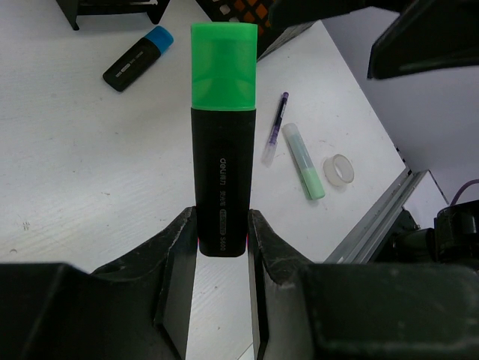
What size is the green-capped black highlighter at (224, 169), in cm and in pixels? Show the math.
Actual size ≈ 10.4 cm
Opposite edges: (224, 22), (224, 256)
Size in the image = 256 - 22 = 234 px
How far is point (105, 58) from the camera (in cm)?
31.1
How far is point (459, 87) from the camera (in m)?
0.586
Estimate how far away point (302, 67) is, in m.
0.532
